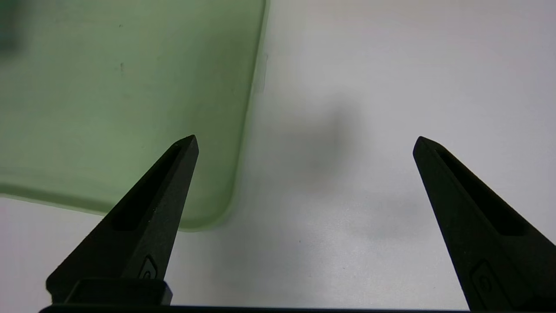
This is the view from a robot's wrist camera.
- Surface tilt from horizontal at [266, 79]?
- 0°.
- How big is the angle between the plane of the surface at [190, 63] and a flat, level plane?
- 1°.
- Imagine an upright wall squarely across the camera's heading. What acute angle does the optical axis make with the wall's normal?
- 84°.
